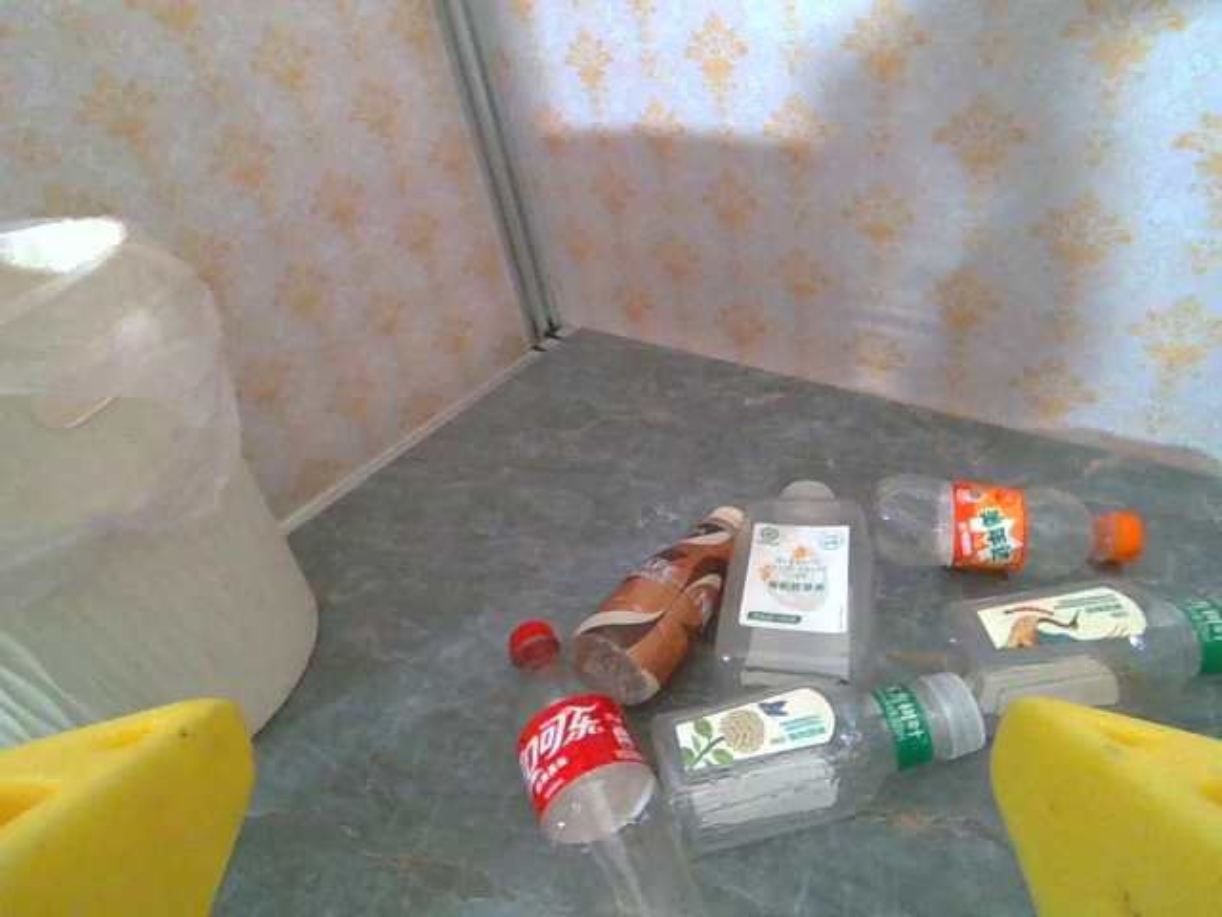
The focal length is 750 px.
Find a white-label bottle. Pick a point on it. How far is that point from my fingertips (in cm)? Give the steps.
Where the fingertips would meet: at (621, 733), depth ≈ 9.3 cm
White-label bottle: at (795, 619), depth ≈ 42.1 cm
Ahead = object depth − fingertip depth = 42.1 − 9.3 = 32.8 cm
Right of the fingertips ≈ 9.9 cm
Down from the fingertips ≈ 5.9 cm
Distance = √(ahead² + right² + down²) = √(32.8² + 9.9² + 5.9²) = 34.8 cm
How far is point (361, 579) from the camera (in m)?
0.597
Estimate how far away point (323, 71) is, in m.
0.671
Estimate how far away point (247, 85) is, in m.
0.627
